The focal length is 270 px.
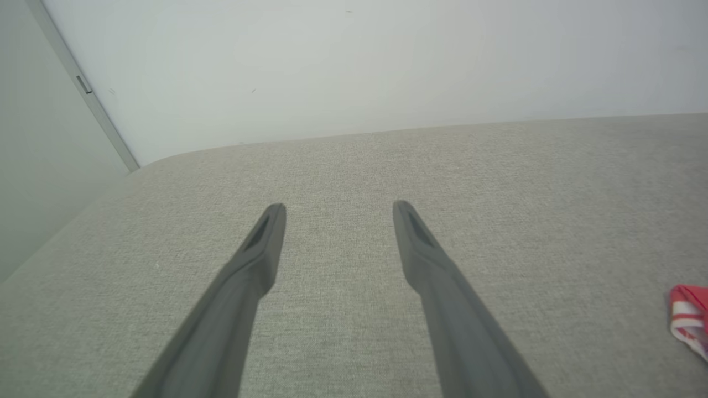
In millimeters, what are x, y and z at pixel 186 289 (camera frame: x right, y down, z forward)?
(-128, 75, 201)

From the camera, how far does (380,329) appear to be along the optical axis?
0.165 meters

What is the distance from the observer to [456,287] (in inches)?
2.63

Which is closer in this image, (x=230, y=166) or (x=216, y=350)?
(x=216, y=350)

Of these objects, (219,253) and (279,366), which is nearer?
(279,366)

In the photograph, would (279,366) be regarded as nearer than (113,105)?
Yes

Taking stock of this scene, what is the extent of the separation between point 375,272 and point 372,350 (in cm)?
5.3

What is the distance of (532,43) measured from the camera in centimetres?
49.1

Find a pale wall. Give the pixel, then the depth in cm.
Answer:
(388, 55), 50.9 cm

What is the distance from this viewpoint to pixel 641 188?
0.785ft

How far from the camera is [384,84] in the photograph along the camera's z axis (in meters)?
0.541

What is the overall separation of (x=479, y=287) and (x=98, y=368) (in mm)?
253

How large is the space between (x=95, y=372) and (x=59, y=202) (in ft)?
1.698

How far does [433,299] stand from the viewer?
0.069 m

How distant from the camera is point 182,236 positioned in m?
0.251

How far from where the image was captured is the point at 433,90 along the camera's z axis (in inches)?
21.45

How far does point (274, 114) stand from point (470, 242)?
0.502 metres

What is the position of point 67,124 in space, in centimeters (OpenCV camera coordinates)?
(-57.1, -13.2, 50.4)
